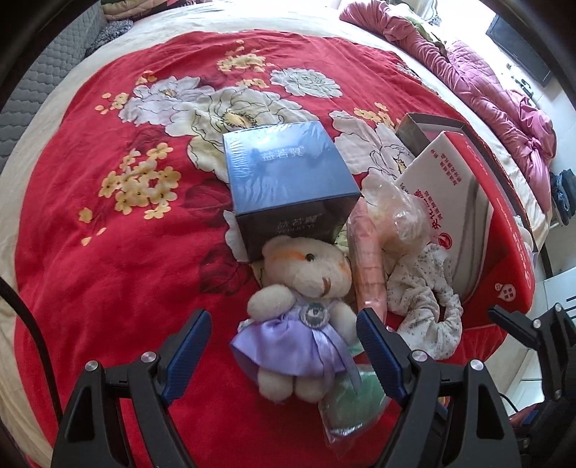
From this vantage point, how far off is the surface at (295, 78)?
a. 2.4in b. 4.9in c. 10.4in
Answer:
c. 10.4in
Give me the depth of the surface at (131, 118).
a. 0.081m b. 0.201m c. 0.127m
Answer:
b. 0.201m
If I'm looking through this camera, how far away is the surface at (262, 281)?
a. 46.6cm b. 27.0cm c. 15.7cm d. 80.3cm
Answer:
c. 15.7cm
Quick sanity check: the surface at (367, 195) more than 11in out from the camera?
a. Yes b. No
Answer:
b. No
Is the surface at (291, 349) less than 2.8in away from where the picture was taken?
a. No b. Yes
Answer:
a. No
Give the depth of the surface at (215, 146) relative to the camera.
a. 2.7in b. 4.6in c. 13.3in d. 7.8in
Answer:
d. 7.8in
